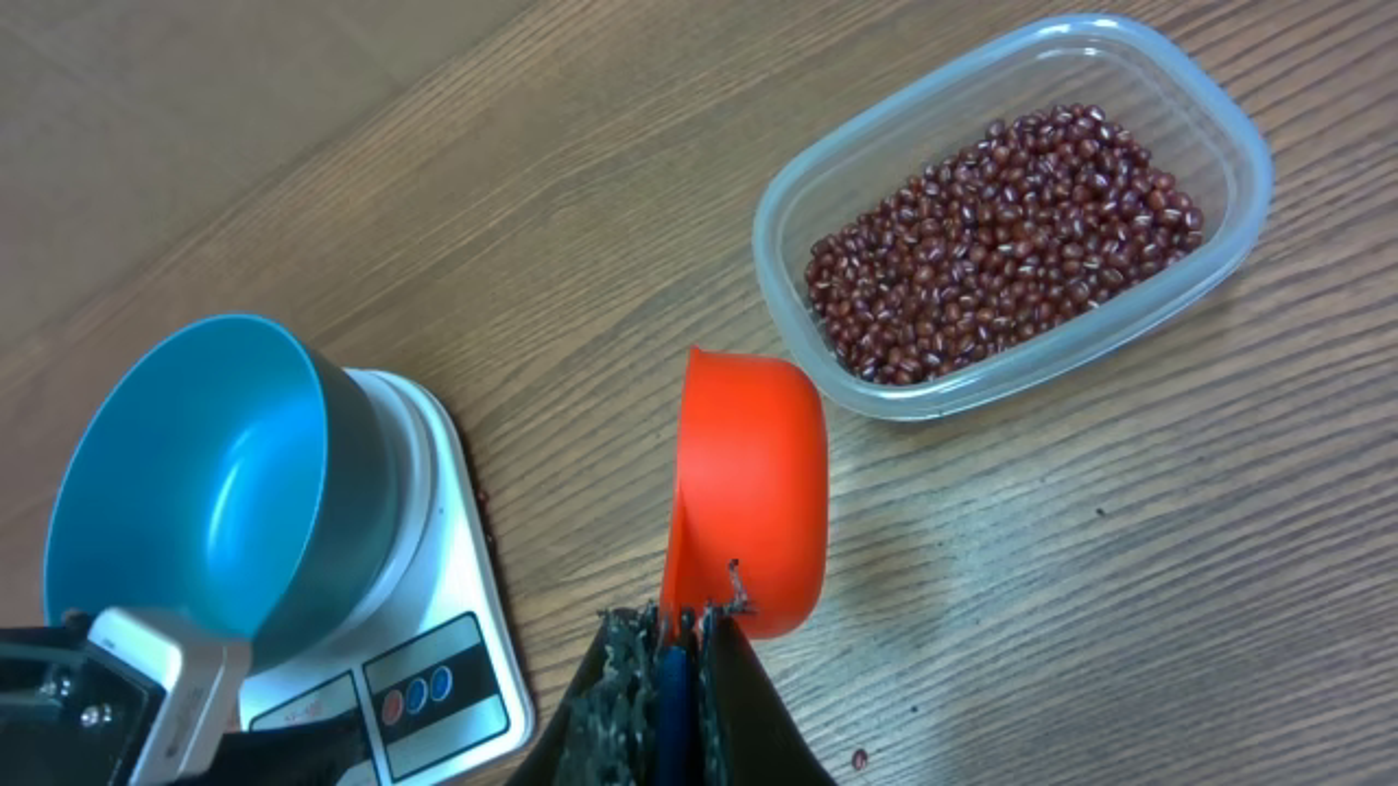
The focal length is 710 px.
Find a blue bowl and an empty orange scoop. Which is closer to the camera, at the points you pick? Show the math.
Blue bowl: at (186, 481), depth ≈ 36.4 cm
Empty orange scoop: at (748, 492), depth ≈ 12.2 cm
Comparison: 12.2 < 36.4
Closer: empty orange scoop
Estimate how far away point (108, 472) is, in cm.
34.0
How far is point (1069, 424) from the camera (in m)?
0.279
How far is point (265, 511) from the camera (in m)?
0.368
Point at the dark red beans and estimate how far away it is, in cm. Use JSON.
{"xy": [1005, 208], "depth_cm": 26.7}
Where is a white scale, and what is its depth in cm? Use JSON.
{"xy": [448, 577], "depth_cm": 33.4}
